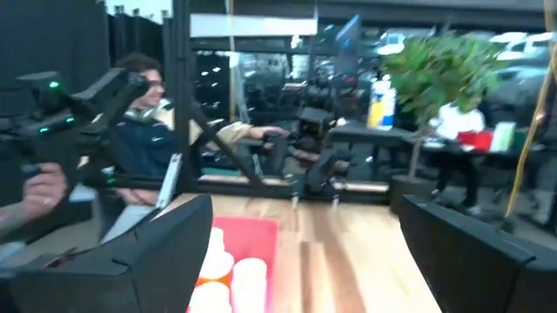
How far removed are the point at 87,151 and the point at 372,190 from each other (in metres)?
0.804

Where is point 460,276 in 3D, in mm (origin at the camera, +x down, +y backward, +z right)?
(33, -76, 48)

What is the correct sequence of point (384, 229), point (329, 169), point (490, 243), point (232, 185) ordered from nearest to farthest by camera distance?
1. point (490, 243)
2. point (329, 169)
3. point (384, 229)
4. point (232, 185)

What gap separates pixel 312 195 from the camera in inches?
30.88

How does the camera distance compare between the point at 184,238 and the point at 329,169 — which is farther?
the point at 329,169

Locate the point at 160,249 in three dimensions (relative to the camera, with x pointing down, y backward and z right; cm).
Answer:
(2.2, -6.8, -3.0)

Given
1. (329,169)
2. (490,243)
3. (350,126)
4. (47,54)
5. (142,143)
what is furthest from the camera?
(47,54)

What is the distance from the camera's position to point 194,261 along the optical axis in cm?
8.9

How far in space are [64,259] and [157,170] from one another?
4.245 feet

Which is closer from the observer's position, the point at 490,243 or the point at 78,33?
the point at 490,243

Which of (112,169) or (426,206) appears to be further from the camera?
(112,169)

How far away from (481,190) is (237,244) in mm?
3415

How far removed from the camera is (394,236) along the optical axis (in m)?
0.595

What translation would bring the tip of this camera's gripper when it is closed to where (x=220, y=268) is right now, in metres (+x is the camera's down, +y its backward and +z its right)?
(0.113, -0.225, -0.085)

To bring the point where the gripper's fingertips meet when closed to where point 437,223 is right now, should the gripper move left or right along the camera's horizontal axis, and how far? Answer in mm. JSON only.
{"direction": "right", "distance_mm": 36}

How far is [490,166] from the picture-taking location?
2.945m

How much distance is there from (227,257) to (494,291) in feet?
1.083

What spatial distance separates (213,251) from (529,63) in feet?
12.200

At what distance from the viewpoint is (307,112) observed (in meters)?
0.550

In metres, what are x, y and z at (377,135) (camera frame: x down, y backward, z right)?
(-0.102, -1.303, 0.433)

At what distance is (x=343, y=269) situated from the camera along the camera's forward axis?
463 millimetres

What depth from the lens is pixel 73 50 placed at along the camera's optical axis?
211.9 centimetres

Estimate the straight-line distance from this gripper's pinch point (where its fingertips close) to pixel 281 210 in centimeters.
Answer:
59.5

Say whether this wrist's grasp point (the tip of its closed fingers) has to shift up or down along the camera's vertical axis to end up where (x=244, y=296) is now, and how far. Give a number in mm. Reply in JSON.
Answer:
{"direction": "down", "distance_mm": 138}

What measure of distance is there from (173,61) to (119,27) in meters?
2.439

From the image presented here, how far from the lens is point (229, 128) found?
1437mm

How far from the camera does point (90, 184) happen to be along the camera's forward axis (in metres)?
0.792
